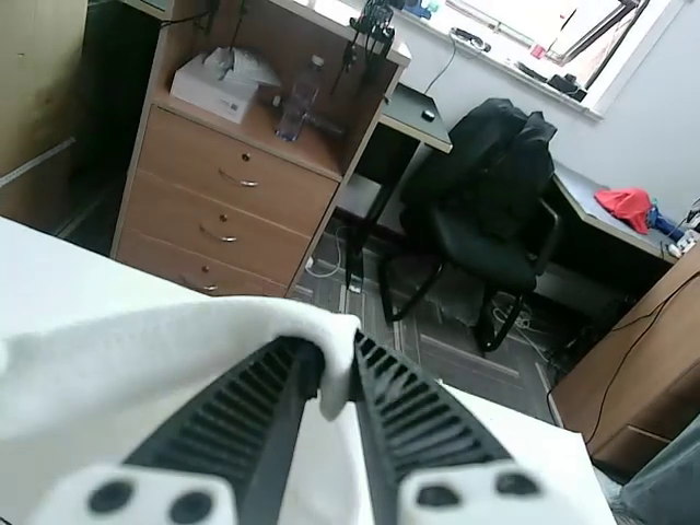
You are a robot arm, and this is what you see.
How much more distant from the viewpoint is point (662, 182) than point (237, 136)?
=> 99 cm, approximately.
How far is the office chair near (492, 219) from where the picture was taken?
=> Approximately 202 cm.
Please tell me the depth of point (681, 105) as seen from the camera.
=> Approximately 202 cm.
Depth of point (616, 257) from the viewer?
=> Looks like 207 cm.
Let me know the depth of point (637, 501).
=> 157 cm.
